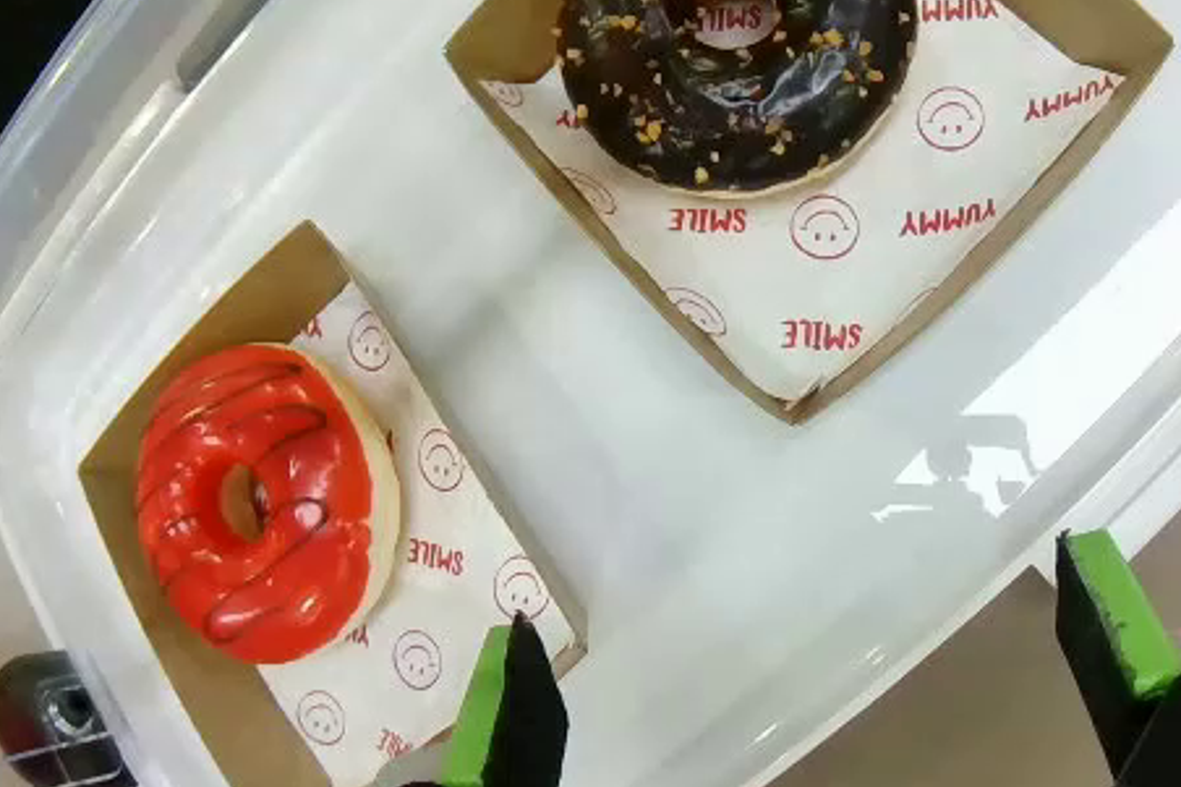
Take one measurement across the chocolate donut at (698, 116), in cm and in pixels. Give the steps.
Real size ~ 9.0 cm
Edges: (557, 24), (915, 24)
Apparent size = 915 - 557 = 358 px
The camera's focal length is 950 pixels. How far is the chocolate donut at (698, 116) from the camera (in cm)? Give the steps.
Distance from the camera = focal length * real size / apparent size = 950 * 9.0 / 358 = 23.9 cm
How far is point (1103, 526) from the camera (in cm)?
19.9
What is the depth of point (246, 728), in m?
0.250
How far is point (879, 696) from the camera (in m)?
0.208
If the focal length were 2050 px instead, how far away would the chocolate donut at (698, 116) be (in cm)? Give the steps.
Distance from the camera = focal length * real size / apparent size = 2050 * 9.0 / 358 = 51.5 cm
